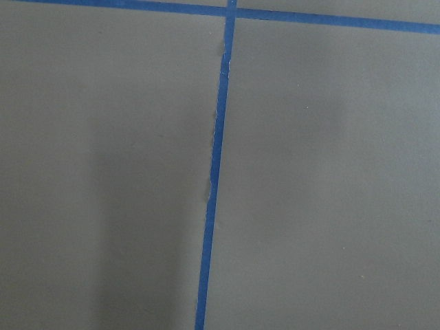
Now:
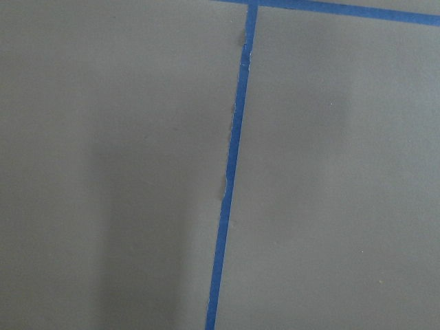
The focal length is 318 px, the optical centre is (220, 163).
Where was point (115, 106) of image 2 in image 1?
[103, 116]
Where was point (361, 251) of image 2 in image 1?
[343, 248]
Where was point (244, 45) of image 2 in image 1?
[223, 55]
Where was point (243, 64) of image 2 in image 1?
[222, 73]
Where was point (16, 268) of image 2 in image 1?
[11, 274]
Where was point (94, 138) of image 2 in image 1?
[84, 147]
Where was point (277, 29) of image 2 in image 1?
[254, 39]
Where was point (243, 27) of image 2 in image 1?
[222, 38]
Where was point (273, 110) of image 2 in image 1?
[252, 115]
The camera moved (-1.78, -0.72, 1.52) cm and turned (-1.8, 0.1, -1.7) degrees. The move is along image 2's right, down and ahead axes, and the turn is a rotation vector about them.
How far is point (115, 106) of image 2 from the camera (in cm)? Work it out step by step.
Same point in image 1: (103, 116)
Lens distortion: small
Corrected for the turn = (103, 116) rotated by (1.8, -0.1, 1.7) degrees = (103, 102)
Shift in x = 103 - 115 = -12 px
Pixels from centre = 103 - 220 = -117 px
Depth = (focal length * move right - pixels from centre * move ahead) / shift = (318 * (-1.78) - (-117) * 1.52) / (-12) = (-566.04 - (-177.84)) / (-12) = -388.2 / (-12) = 32.4 cm
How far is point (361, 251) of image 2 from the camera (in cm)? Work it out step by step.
Same point in image 1: (343, 248)
Lens distortion: small
Corrected for the turn = (343, 248) rotated by (1.8, -0.1, 1.7) degrees = (339, 241)
Shift in x = 339 - 361 = -22 px
Pixels from centre = 339 - 220 = 119 px
Depth = (focal length * move right - pixels from centre * move ahead) / shift = (318 * (-1.78) - 119 * 1.52) / (-22) = (-566.04 - 180.88) / (-22) = -746.92 / (-22) = 34.0 cm
